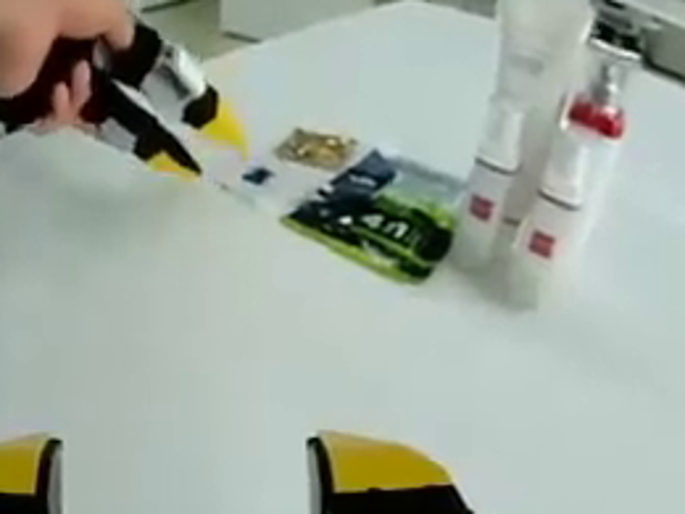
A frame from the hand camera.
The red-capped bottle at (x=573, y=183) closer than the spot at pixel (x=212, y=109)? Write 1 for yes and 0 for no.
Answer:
1
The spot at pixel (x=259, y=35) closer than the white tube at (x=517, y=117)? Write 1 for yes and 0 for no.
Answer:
0
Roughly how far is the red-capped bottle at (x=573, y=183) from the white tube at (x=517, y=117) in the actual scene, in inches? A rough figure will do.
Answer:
Roughly 2 in
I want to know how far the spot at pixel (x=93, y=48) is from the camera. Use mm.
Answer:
Roughly 289 mm
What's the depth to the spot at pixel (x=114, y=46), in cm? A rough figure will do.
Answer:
Roughly 29 cm
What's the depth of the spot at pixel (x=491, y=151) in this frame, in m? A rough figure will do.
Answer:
Roughly 0.33 m
